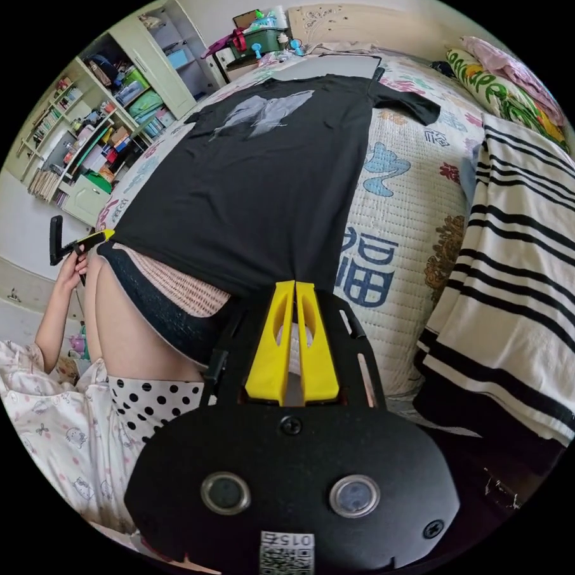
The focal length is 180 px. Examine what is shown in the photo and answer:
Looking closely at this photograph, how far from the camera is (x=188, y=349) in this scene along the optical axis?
0.251 metres

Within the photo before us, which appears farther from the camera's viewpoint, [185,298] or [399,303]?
[185,298]

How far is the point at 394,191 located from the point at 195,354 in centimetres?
45.2

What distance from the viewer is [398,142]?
0.991 feet

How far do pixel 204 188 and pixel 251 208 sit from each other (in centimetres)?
16.8

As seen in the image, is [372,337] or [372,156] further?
[372,156]

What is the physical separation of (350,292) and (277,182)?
10.07 inches

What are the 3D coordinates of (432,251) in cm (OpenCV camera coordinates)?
(24.4, -6.1, 24.0)

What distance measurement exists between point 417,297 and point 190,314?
38.5cm

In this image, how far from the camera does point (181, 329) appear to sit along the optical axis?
275 mm

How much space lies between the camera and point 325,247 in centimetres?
28.4

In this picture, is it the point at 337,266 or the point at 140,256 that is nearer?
the point at 337,266

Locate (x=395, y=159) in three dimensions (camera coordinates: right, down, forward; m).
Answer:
(0.239, -0.285, 0.295)

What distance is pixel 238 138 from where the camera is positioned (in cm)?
41.1

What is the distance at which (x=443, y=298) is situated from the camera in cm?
18.0

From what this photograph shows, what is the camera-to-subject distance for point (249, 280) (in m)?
0.288

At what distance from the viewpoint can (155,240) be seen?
1.175ft

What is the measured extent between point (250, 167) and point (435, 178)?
16.36 inches

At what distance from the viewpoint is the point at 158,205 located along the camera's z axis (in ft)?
1.321

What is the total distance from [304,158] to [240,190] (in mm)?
154

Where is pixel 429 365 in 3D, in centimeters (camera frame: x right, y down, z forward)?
(17.5, 9.7, 16.7)
